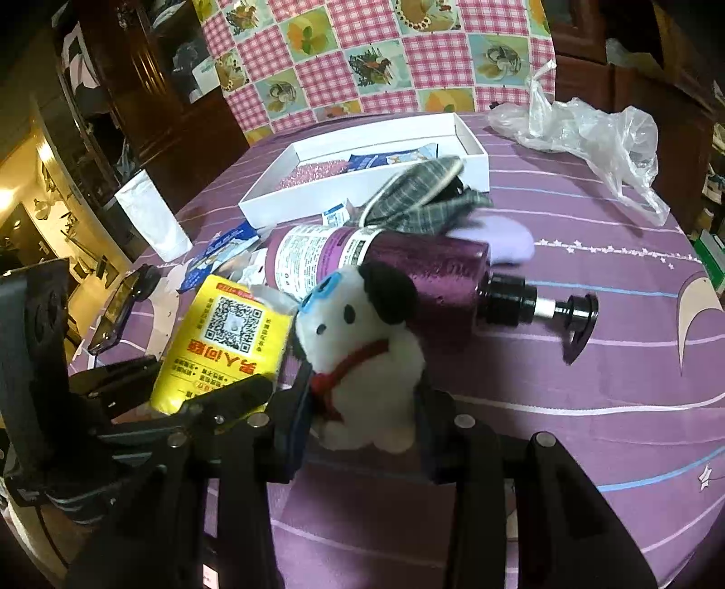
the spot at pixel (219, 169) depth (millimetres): 788
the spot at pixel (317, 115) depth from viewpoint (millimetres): 561
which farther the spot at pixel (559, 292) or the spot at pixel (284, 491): spot at pixel (559, 292)
